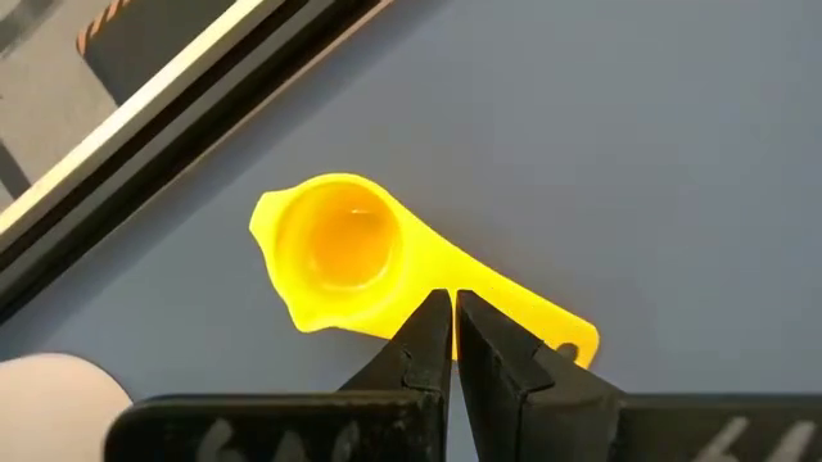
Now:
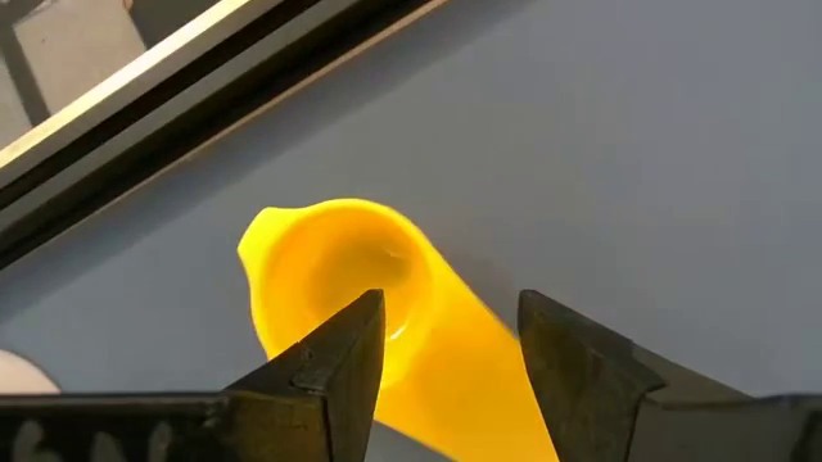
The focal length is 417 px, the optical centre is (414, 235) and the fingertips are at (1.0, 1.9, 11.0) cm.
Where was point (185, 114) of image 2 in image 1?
[173, 143]
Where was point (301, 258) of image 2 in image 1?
[299, 225]
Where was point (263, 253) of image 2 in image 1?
[270, 227]
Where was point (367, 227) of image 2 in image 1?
[344, 192]
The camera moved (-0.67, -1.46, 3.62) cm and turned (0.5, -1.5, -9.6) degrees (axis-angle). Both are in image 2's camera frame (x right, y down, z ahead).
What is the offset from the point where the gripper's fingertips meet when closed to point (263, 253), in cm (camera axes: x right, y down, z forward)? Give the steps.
In image 1: (270, 227)
Lens distortion: small
With the camera's turn undone = (270, 227) rotated by (-0.5, 1.5, 9.6) degrees = (285, 208)
Parallax in y = 208 - 253 = -45 px
Pixels from centre = 208 - 235 = -27 px
Depth = (focal length * move down - pixels from centre * move ahead) / parallax = (417 * (-1.46) - (-27) * 3.62) / (-45) = (-608.82 - (-97.74)) / (-45) = -511.08 / (-45) = 11.4 cm
Right of the camera = (x - centre x) * depth / focal length = (263 - 414) * 11.4 / 417 = -4.1 cm
Down from the camera = (y - centre y) * depth / focal length = (253 - 235) * 11.4 / 417 = 0.5 cm
From the fingertips = (right, down, depth) - fingertips = (-4.1, 0.5, 11.4) - (1.0, 1.9, 11.0) = (-5.1, -1.4, 0.4) cm
Between the fingers? no
